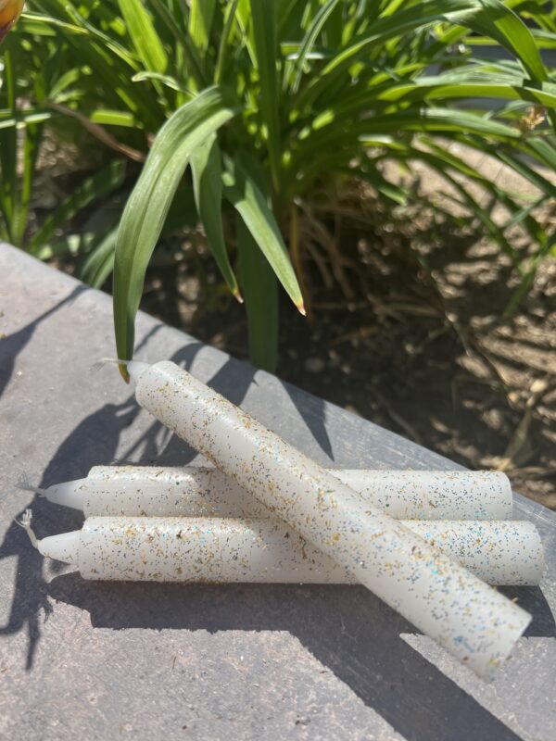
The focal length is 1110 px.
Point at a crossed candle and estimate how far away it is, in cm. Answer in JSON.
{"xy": [332, 521], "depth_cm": 32.8}
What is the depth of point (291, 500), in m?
0.34
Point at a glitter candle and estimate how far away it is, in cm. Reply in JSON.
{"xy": [270, 550], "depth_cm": 34.6}
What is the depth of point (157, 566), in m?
0.35
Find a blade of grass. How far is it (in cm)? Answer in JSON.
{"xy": [158, 205], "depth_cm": 40.6}
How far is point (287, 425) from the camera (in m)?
0.41
